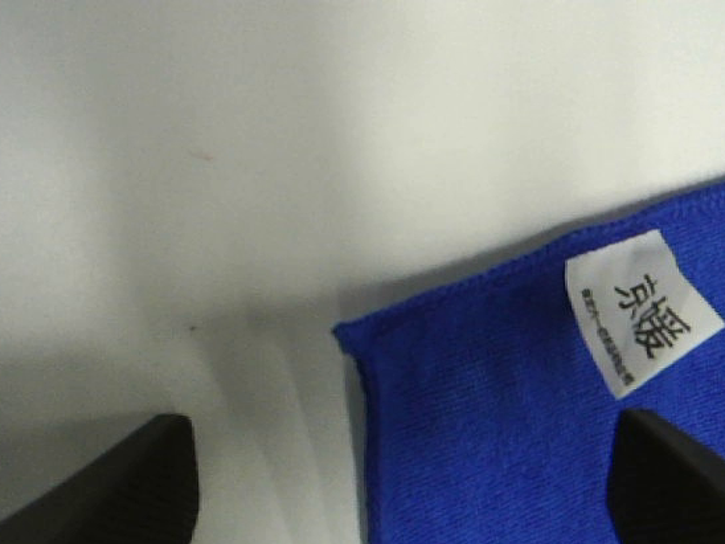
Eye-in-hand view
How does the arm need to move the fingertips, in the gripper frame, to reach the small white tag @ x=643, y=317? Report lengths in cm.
right 5.5, up 1.5, forward 3.2

